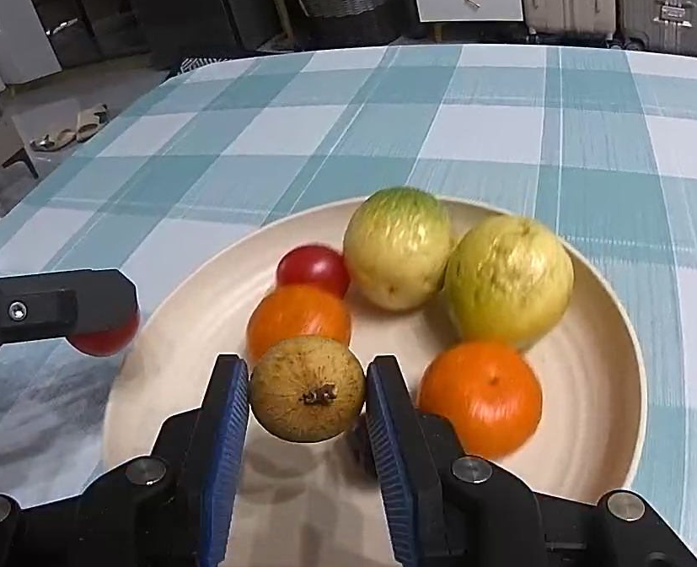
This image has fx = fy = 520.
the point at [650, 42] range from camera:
122.0 cm.
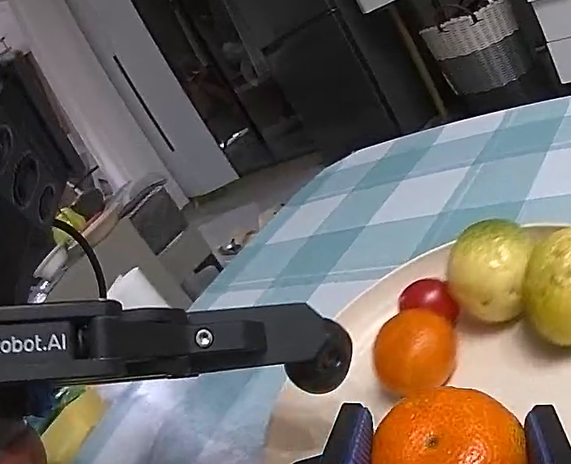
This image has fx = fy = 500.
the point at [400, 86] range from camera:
198.1 cm.
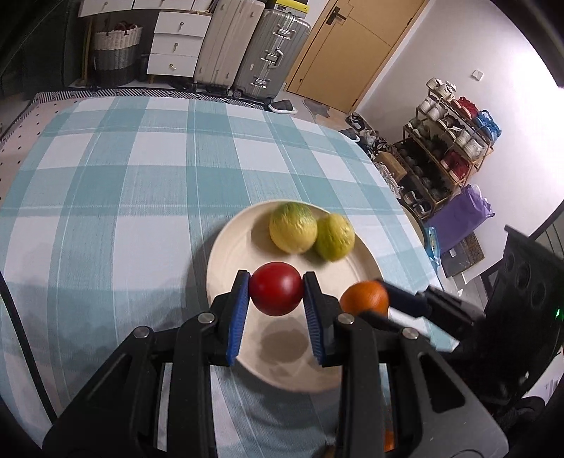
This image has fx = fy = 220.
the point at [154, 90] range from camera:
109.0 cm.
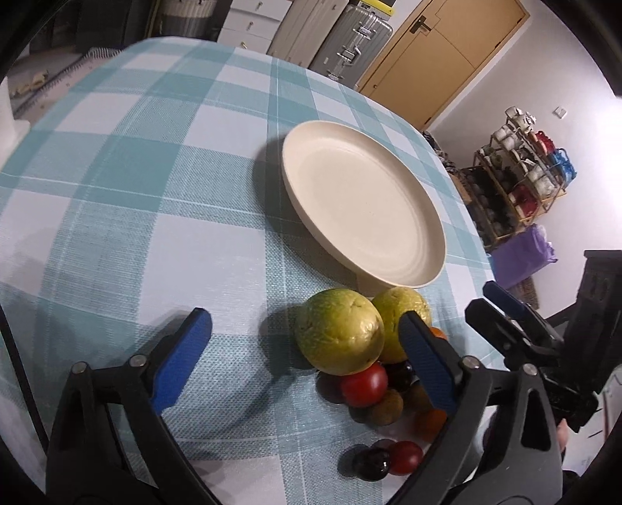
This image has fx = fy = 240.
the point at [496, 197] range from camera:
130.3 cm.
